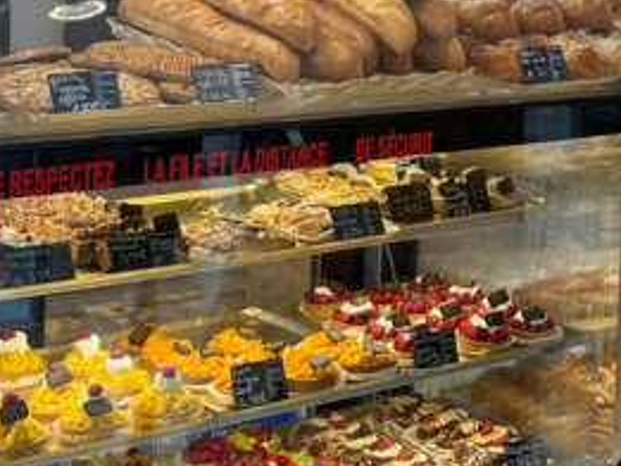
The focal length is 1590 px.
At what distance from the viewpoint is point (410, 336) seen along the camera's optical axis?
9.58 feet

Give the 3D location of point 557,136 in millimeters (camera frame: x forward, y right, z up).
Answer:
(2627, 410, 160)

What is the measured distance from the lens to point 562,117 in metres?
2.62

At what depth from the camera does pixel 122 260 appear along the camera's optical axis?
8.33 ft

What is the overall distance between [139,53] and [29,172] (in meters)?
0.30

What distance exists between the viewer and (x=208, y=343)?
2.87 m

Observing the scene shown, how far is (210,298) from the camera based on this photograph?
2.85m

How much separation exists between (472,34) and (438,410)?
0.81 m

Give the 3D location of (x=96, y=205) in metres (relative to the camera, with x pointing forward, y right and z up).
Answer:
(2.55, -0.33, 0.04)

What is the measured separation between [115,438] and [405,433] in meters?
0.67

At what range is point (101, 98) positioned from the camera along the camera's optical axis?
7.37 ft

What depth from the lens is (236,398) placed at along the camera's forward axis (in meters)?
2.67

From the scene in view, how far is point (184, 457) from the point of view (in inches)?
114

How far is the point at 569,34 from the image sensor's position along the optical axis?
2.77 m

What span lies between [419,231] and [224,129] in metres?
0.72

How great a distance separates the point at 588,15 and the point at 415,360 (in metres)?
0.69

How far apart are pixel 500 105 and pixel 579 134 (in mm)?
179

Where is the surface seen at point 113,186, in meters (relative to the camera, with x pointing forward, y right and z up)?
(2.20, -0.26, 0.06)
